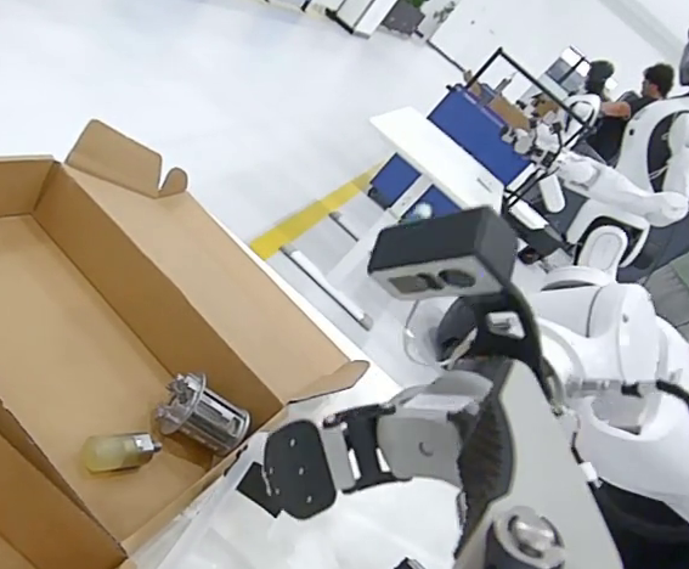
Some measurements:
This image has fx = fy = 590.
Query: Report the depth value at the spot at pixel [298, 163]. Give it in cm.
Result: 338.0 cm
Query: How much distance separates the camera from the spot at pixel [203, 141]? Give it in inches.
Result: 107.7 in
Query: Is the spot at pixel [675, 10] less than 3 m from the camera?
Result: no
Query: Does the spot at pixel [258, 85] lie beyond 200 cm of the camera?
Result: yes
